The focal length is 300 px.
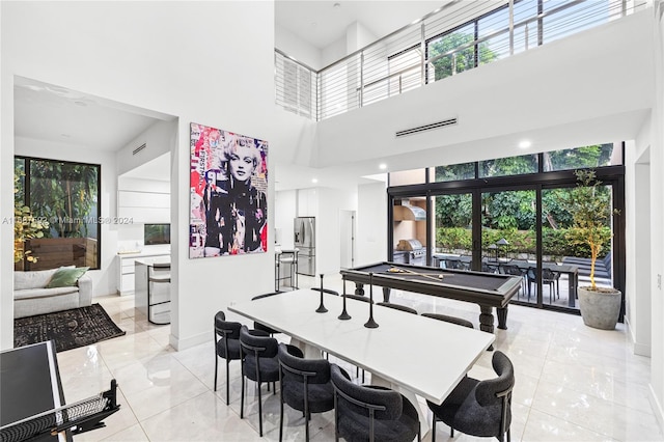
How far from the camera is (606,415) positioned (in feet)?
8.18

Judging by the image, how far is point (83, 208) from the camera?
6387mm

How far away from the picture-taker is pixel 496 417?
5.72 ft

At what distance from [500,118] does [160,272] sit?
5.43m

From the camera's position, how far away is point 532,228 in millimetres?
5590

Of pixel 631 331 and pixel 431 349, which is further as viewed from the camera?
pixel 631 331

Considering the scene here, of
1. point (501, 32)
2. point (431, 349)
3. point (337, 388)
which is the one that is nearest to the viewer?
point (337, 388)

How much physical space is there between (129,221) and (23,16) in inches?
195

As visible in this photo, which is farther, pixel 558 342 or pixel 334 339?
pixel 558 342

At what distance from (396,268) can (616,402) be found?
3.09 m

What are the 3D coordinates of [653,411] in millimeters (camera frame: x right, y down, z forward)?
(2747, 1629, 2537)

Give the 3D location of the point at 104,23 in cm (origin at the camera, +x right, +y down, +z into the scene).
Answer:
(-239, -208, 311)

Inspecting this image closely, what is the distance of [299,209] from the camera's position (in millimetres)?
9102

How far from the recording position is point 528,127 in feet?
11.4

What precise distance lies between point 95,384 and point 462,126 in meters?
5.13

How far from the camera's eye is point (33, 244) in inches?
228

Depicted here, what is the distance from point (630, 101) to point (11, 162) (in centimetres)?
575

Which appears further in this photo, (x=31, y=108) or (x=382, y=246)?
(x=382, y=246)

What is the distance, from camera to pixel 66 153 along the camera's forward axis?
20.1 ft

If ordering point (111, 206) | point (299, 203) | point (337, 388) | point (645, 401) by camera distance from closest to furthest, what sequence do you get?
point (337, 388)
point (645, 401)
point (111, 206)
point (299, 203)

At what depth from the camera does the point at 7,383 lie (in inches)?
56.2

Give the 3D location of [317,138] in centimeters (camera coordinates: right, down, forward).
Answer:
(-27, -160, 575)

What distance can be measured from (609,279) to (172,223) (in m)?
6.90
